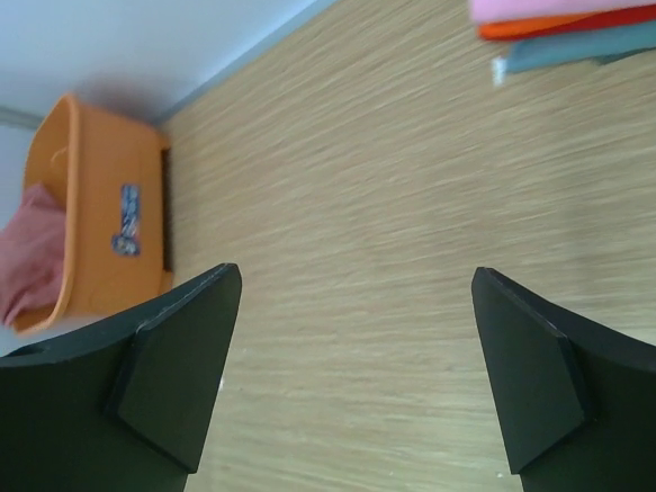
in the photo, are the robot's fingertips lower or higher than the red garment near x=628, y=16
In the photo, the robot's fingertips appear lower than the red garment near x=628, y=16.
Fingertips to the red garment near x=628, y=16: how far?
28.8 cm in a straight line.
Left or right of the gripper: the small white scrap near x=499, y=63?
Right, I think.
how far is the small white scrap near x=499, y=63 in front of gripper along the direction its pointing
About 29.3 cm along the axis.
